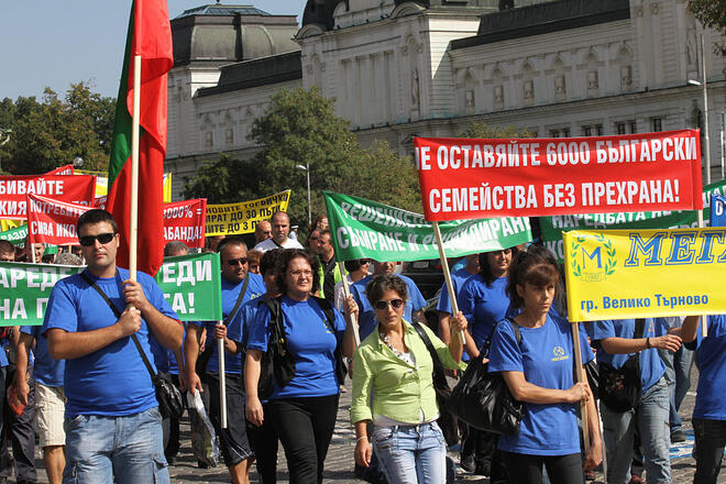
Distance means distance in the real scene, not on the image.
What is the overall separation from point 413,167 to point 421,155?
199ft

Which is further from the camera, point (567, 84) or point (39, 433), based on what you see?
point (567, 84)

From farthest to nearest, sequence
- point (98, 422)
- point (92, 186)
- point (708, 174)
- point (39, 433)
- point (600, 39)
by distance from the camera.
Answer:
point (600, 39) → point (708, 174) → point (92, 186) → point (39, 433) → point (98, 422)

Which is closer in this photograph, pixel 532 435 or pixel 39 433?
pixel 532 435

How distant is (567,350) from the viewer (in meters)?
6.88

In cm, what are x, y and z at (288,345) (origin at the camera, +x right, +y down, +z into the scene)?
(-41, 57, 799)

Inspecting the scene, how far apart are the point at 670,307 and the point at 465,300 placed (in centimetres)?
212

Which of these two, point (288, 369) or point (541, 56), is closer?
point (288, 369)

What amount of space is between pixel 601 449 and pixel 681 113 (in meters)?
63.6

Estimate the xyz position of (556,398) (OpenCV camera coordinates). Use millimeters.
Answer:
(888, 721, 6691)

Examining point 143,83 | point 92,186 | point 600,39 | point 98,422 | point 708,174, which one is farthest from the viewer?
point 600,39

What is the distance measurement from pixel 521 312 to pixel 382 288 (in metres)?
0.86

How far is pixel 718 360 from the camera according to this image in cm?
774

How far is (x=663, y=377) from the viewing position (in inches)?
350

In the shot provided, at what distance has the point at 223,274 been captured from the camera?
1005cm

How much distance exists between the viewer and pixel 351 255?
32.5 feet

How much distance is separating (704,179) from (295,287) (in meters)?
55.8

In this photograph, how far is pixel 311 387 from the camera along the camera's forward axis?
315 inches

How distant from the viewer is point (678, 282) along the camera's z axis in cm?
782

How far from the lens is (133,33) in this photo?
25.2 ft

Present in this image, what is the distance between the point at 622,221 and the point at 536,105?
6739 cm

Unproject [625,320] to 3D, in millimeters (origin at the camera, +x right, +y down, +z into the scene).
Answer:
(1566, 469, 8680)

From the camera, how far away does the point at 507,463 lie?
6.81 metres
